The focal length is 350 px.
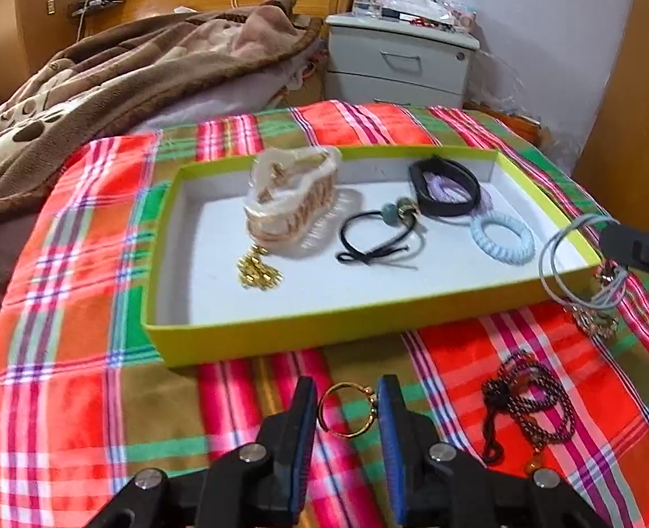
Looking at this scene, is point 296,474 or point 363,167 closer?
point 296,474

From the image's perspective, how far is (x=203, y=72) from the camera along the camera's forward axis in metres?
0.544

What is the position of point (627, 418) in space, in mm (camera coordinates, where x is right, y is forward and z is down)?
(188, 136, 91)

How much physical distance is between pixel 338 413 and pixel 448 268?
11.8cm

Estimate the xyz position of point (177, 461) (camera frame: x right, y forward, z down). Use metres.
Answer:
(-0.068, 0.128, 0.087)

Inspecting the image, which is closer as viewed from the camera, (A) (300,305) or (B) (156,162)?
(A) (300,305)

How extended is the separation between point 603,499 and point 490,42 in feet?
4.655

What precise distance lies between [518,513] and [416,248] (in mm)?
185

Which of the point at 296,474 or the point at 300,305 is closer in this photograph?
the point at 296,474

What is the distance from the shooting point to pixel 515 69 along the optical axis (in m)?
1.040

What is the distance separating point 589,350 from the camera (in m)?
0.175

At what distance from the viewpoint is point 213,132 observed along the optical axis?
1.152ft

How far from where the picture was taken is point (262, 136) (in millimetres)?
327

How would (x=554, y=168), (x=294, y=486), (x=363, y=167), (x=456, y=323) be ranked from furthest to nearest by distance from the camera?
(x=554, y=168)
(x=363, y=167)
(x=456, y=323)
(x=294, y=486)

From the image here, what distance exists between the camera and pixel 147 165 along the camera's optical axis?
0.977ft

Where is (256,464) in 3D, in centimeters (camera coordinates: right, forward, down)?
(-1.7, 7.2, 4.7)

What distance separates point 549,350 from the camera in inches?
6.93

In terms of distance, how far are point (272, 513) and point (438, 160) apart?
276 millimetres

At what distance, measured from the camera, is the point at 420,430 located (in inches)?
3.31

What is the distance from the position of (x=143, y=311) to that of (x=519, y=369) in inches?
7.74

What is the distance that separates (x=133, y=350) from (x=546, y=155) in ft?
5.128

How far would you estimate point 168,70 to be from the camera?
516 mm

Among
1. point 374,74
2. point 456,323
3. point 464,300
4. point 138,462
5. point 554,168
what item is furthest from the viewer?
point 374,74
